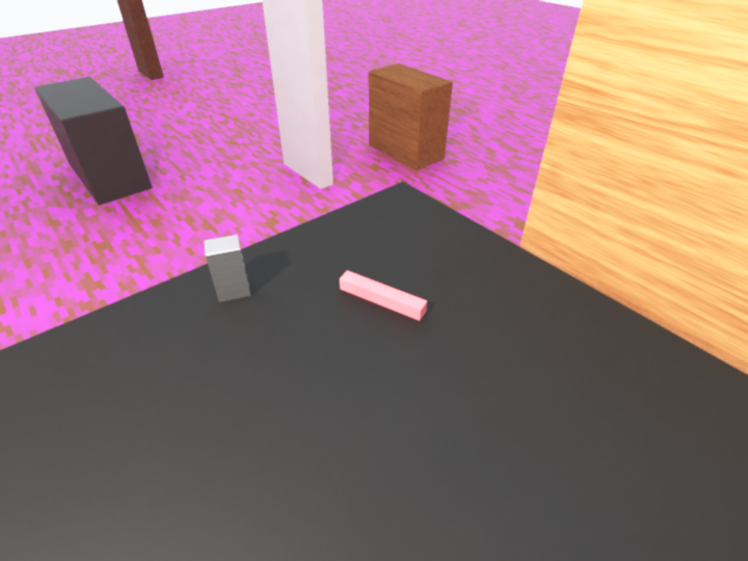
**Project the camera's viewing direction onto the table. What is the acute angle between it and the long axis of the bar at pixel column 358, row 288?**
approx. 60 deg

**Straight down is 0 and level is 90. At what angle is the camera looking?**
approx. 49 deg

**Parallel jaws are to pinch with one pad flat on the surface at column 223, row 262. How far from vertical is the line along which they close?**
approx. 90 deg

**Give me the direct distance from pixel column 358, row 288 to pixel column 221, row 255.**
approx. 121mm

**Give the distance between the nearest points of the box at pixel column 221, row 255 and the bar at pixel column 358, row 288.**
approx. 82mm

